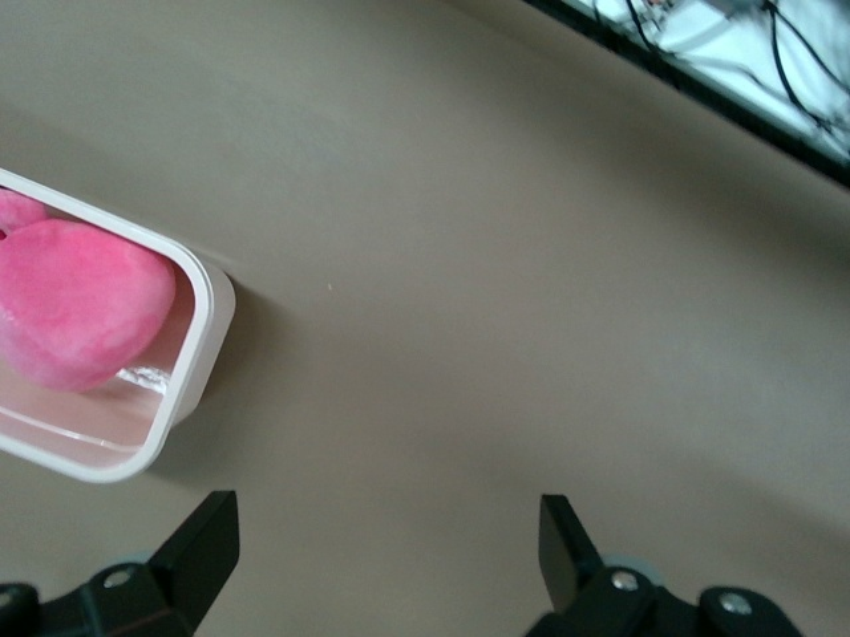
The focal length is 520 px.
The toy located at (86,295) — left of the gripper or not? (Y/N) Y
wrist cam says up or down from the gripper's centerline for the toy located at (86,295)? up
